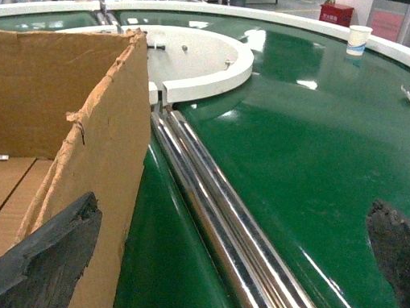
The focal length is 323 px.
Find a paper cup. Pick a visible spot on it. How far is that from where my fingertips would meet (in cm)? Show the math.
Where the fingertips would meet: at (232, 204), depth ≈ 10.1 cm
Paper cup: at (356, 39), depth ≈ 106.5 cm
Forward = object depth - fingertip depth = 106.5 - 10.1 = 96.4 cm
Right of the fingertips ≈ 50.0 cm
Down from the fingertips ≈ -33.0 cm
Straight-line distance = sqrt(forward^2 + right^2 + down^2) = sqrt(96.4^2 + 50.0^2 + (-33.0)^2) = 113.5 cm
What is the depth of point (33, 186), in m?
0.41
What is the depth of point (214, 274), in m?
0.33
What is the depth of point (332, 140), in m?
0.59
